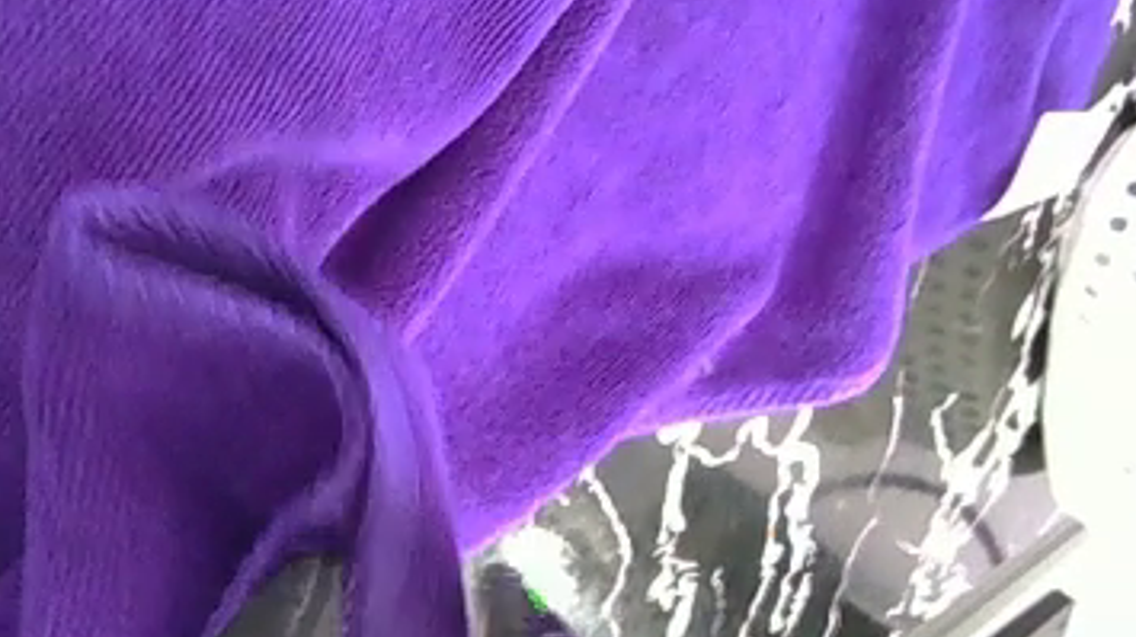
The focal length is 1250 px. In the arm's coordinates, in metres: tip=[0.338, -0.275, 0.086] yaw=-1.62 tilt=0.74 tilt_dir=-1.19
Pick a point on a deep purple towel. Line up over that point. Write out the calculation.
Deep purple towel: at (516, 72)
Spot straight below the gripper: (408, 583)
Gap right in the image: about 0.062 m
Gap up in the image: about 0.037 m
Image right, in the arm's axes = (cos(yaw), sin(yaw)) = (cos(-1.62), sin(-1.62)) = (-0.049, -0.999)
Image up, in the arm's axes = (-sin(yaw), cos(yaw)) = (0.999, -0.049)
Move = gap right * image right + gap up * image up = 0.062 * (-0.049, -0.999) + 0.037 * (0.999, -0.049) = (0.034, -0.064) m
Target = tip + move = (0.338, -0.275) + (0.034, -0.064) = (0.372, -0.339) m
Distance to move = sqrt(0.034^2 + (-0.064)^2) = 0.072 m
Lined up to begin with (within 0.02 m)? 0.072 >= 0.02, so no
